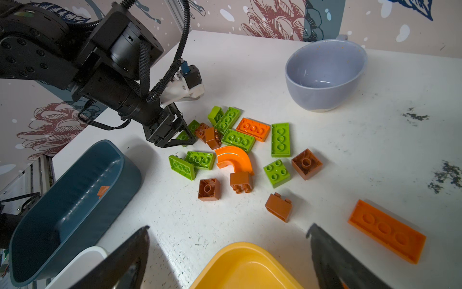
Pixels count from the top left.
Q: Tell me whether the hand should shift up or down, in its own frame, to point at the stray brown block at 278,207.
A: Go down.
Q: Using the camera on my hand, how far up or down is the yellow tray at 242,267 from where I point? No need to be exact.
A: Jog 16 centimeters down.
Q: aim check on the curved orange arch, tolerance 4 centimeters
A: No.
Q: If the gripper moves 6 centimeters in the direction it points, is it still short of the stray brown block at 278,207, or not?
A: Yes.
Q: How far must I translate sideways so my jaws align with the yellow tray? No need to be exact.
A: 2 centimeters to the right or so.
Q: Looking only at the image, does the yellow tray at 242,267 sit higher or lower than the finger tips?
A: In the image, the yellow tray at 242,267 appears lower than the finger tips.
